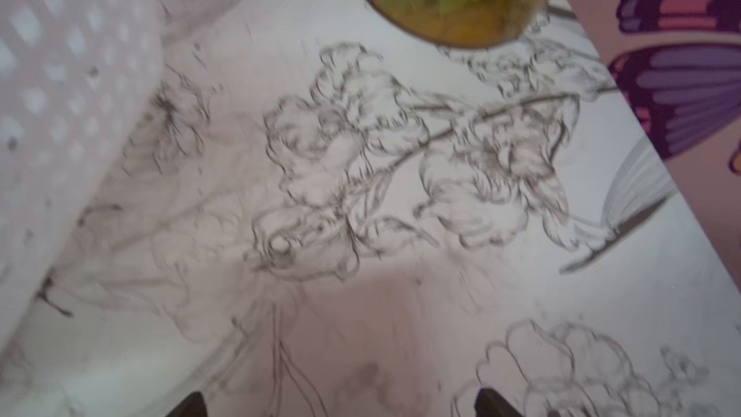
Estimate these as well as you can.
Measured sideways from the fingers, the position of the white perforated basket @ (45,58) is 8.7 cm to the left.
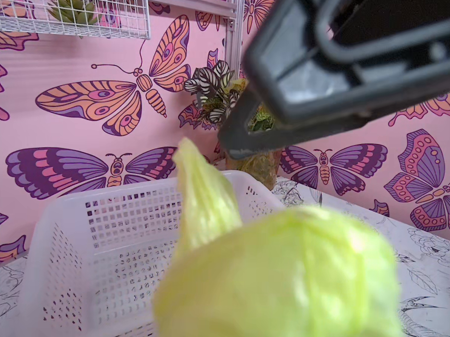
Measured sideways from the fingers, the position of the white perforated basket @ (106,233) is 26.0 cm to the left.
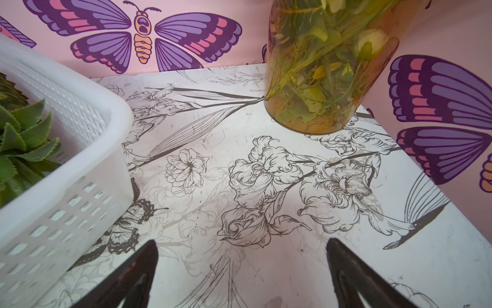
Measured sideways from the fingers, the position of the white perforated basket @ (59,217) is 12.4 cm to the left.
